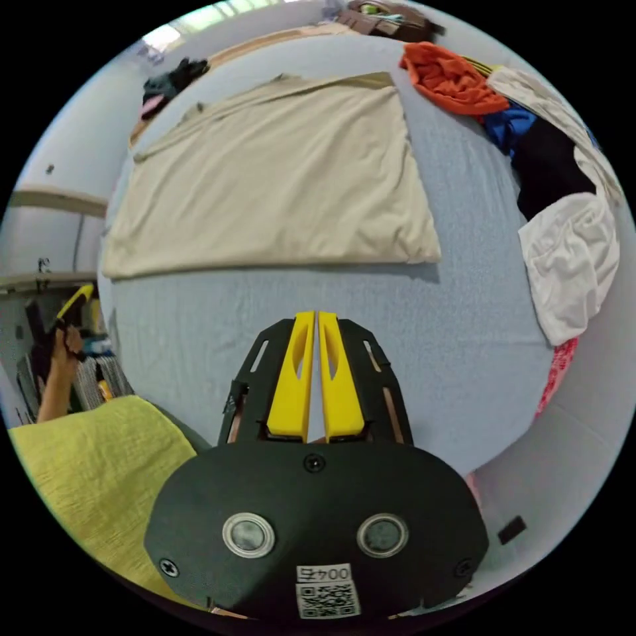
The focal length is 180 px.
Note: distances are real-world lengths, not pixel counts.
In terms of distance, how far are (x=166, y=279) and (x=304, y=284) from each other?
276mm

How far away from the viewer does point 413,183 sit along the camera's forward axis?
0.194 m

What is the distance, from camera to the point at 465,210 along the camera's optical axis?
195mm

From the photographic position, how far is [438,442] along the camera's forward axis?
0.246 meters

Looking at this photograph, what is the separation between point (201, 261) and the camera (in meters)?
0.259

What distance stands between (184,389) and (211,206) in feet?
1.135

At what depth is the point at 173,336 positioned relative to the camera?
11.26 inches

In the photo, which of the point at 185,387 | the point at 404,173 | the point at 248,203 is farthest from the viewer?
the point at 185,387

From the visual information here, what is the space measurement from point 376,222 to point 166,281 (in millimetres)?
373

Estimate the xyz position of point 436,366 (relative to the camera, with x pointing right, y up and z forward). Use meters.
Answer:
(0.171, -0.062, 0.233)

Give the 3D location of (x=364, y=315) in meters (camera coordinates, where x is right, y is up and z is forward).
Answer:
(0.058, 0.011, 0.238)

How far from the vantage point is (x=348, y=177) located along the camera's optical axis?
21.0 cm

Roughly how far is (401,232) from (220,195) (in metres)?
0.291

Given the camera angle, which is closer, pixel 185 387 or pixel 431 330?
pixel 431 330

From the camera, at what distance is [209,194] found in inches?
9.59

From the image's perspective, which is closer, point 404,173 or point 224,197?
point 404,173

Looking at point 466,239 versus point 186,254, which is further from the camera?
point 186,254

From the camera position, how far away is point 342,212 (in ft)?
0.721

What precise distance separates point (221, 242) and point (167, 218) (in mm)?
176

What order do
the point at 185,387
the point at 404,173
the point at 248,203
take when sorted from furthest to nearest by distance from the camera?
1. the point at 185,387
2. the point at 248,203
3. the point at 404,173

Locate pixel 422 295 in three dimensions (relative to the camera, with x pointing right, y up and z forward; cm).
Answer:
(13.8, 3.7, 22.4)

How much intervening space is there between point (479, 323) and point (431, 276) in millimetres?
110

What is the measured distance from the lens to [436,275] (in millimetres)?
218
